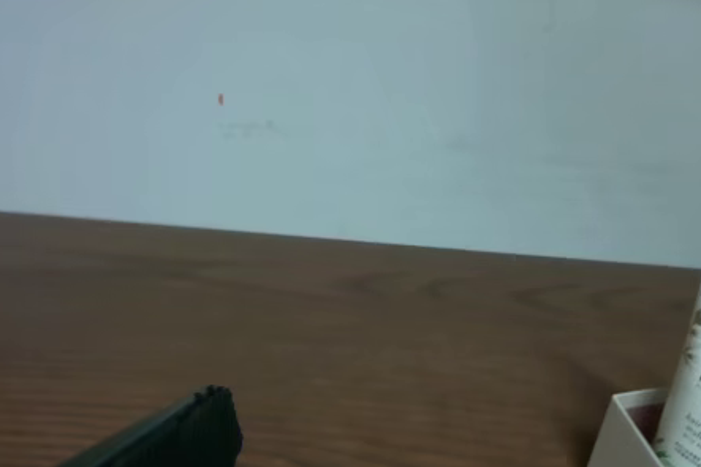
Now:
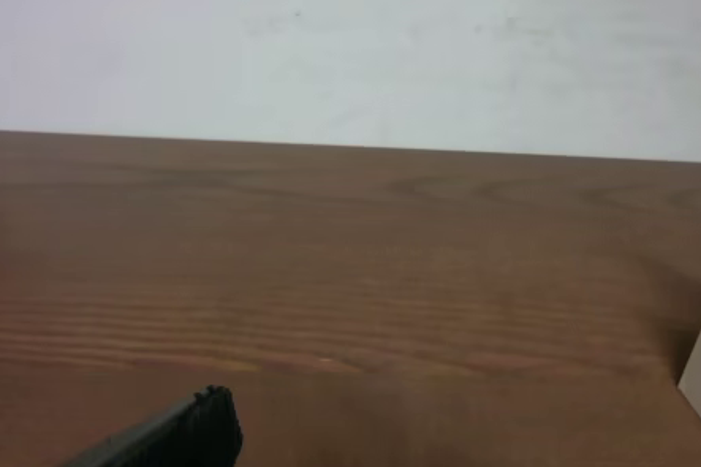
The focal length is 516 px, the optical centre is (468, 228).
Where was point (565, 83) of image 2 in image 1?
[506, 192]
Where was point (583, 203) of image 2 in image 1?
[516, 303]
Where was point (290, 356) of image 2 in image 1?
[247, 457]
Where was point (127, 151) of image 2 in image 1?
[95, 236]
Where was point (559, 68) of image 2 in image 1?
[500, 180]
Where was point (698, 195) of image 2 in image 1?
[617, 297]
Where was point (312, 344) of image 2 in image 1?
[267, 445]
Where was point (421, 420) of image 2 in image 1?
out of view
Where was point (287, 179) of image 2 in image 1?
[249, 272]
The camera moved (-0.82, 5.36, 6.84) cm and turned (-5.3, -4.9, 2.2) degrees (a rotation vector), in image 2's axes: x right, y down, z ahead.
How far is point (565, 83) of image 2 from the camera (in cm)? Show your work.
Match in image 1: (506, 192)
Lens distortion: small
Without the rotation = (506, 192) rotated by (5.3, 4.9, -2.2) degrees = (549, 141)
Parallax in y = 141 - 83 = 58 px
Pixels from centre = 141 - 228 = -87 px
Depth = (focal length * move down - pixels from centre * move ahead) / parallax = (516 * 5.36 - (-87) * 6.84) / 58 = (2765.76 - (-595.08)) / 58 = 3360.84 / 58 = 57.9 cm
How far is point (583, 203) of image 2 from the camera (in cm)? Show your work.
Match in image 1: (516, 303)
Lens distortion: small
Without the rotation = (516, 303) rotated by (5.3, 4.9, -2.2) degrees = (562, 253)
Parallax in y = 253 - 203 = 50 px
Pixels from centre = 253 - 228 = 25 px
Depth = (focal length * move down - pixels from centre * move ahead) / parallax = (516 * 5.36 - 25 * 6.84) / 50 = (2765.76 - 171) / 50 = 2594.76 / 50 = 51.9 cm
